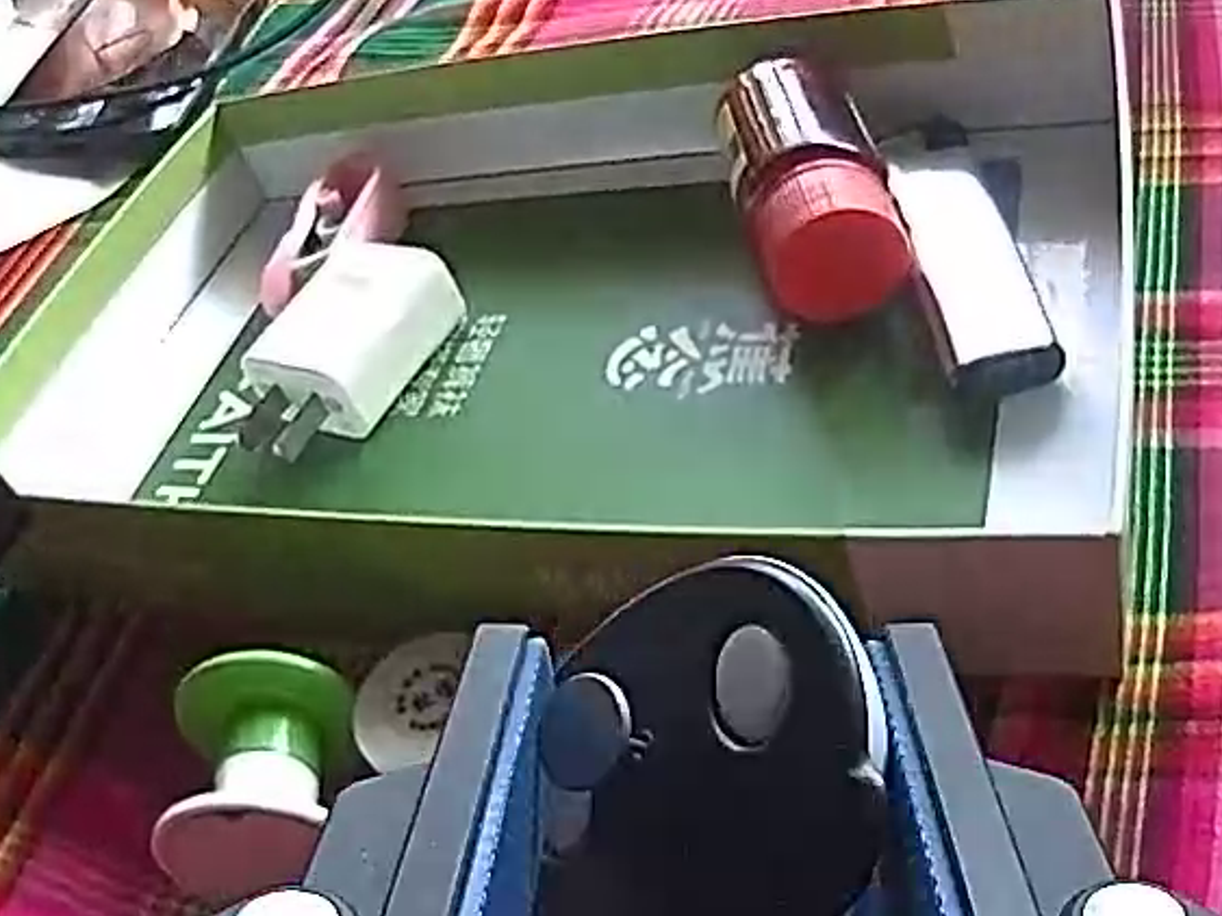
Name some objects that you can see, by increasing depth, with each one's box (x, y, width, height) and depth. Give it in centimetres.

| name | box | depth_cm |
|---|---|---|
| white power adapter | [241, 239, 226, 221] | 27.8 |
| pink plastic object | [260, 154, 146, 163] | 33.5 |

